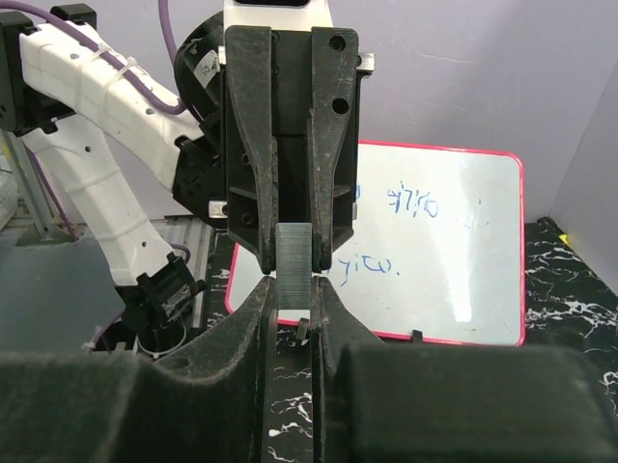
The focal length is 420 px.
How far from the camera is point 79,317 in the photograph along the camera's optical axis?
2.080ft

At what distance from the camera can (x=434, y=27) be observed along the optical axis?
68.0 centimetres

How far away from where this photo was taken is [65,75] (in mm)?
360

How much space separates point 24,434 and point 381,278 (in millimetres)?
582

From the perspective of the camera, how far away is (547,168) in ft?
2.824

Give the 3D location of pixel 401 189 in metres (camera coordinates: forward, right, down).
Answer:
(0.633, 0.140, -0.064)

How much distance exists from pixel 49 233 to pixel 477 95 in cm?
83.2

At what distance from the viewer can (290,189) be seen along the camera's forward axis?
0.707 feet

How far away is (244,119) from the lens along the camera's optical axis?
0.182 metres

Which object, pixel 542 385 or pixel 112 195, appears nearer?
pixel 542 385

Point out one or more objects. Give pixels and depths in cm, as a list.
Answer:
- staples (295, 253): 14.9 cm

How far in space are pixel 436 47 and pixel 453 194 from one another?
26.3 centimetres

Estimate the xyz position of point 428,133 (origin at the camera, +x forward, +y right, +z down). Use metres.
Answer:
(0.788, 0.226, -0.185)

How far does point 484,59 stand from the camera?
71.6 cm

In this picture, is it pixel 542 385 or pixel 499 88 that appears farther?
pixel 499 88

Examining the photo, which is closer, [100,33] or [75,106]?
[75,106]

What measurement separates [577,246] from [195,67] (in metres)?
0.845

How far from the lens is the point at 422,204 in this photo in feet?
2.043
